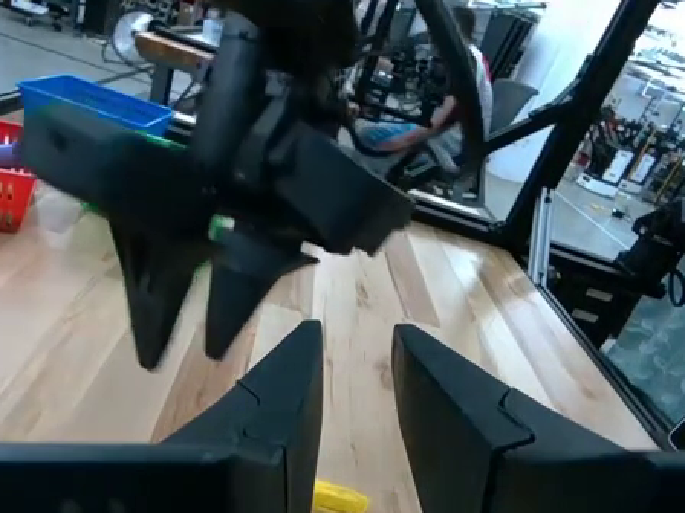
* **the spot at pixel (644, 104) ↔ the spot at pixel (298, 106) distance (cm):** 396
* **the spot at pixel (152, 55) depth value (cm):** 125
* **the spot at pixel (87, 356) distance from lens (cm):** 30
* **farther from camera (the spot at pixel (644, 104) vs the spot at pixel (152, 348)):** spot at pixel (644, 104)
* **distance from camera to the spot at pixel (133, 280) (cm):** 22
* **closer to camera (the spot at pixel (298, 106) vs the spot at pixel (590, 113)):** spot at pixel (298, 106)
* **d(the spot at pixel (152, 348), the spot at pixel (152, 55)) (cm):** 123
